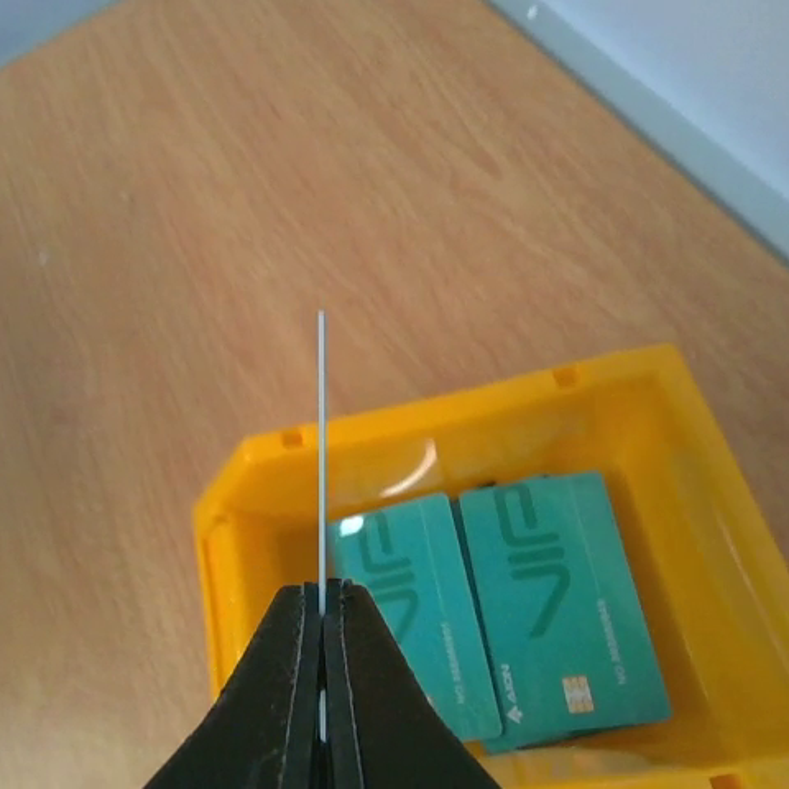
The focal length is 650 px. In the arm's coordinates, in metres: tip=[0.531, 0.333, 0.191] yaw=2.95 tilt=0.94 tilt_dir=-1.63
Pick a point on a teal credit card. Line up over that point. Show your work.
Teal credit card: pixel (564, 628)
Going straight down, the gripper lands at: (321, 618)
Gap right in the image ~ 0.057 m
Gap up in the image ~ 0.015 m
Image right, in the arm's axes = (cos(yaw), sin(yaw)) = (cos(2.95), sin(2.95)) = (-0.982, 0.190)
Image up, in the arm's axes = (-sin(yaw), cos(yaw)) = (-0.190, -0.982)
Move = gap right * image right + gap up * image up = 0.057 * (-0.982, 0.190) + 0.015 * (-0.190, -0.982) = (-0.059, -0.004) m
Target = tip + move = (0.531, 0.333) + (-0.059, -0.004) = (0.472, 0.329) m
Length of the move = sqrt((-0.059)**2 + (-0.004)**2) = 0.059 m
Lined up before moving (within 0.02 m)? 0.059 >= 0.02, so no
